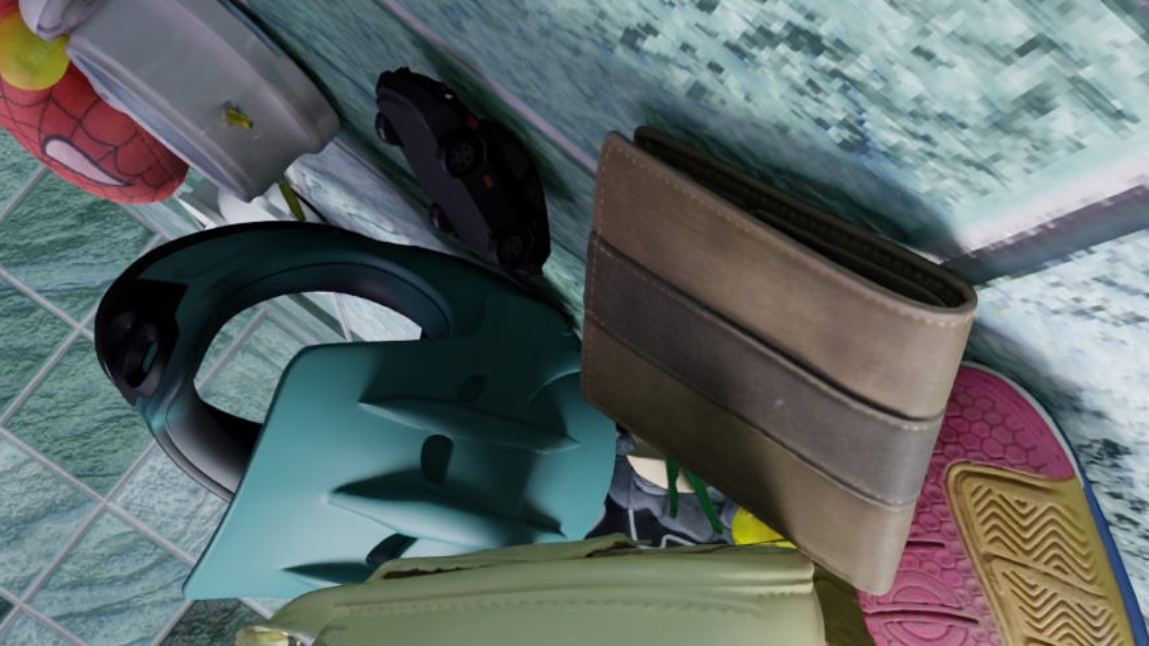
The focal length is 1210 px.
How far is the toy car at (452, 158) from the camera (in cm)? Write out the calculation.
Edges: (375, 115), (551, 241)
Physical span ≈ 7.8 cm
Span in the image = √((551 - 375)² + (241 - 115)²) = 216 px
Distance from the camera = focal length × physical span / span in the image = 1210 × 7.8 / 216 = 43.7 cm
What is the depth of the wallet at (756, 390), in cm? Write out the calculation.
Edges: (587, 266), (939, 434)
Physical span ≈ 11.1 cm
Span in the image = √((939 - 587)² + (434 - 266)²) = 390 px
Distance from the camera = focal length × physical span / span in the image = 1210 × 11.1 / 390 = 34.4 cm
